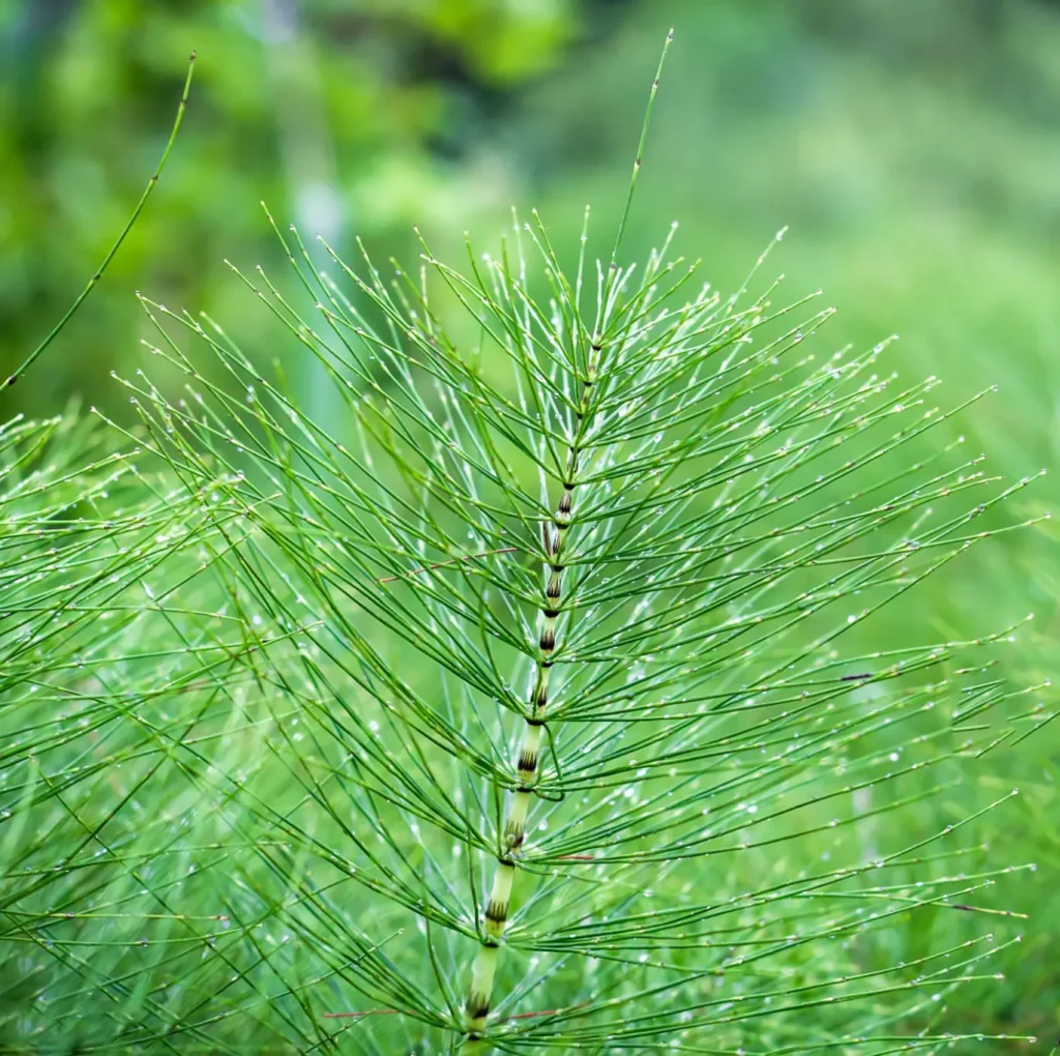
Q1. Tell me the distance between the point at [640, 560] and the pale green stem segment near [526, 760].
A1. Approx. 2.8 inches

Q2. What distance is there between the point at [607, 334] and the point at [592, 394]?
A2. Approx. 0.7 inches

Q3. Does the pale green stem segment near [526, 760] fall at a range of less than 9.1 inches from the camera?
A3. No

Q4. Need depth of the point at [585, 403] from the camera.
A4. Approx. 19.7 inches

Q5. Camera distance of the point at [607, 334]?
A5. Approx. 19.7 inches

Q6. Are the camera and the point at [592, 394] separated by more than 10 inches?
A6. Yes

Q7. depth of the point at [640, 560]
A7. Approx. 19.7 inches

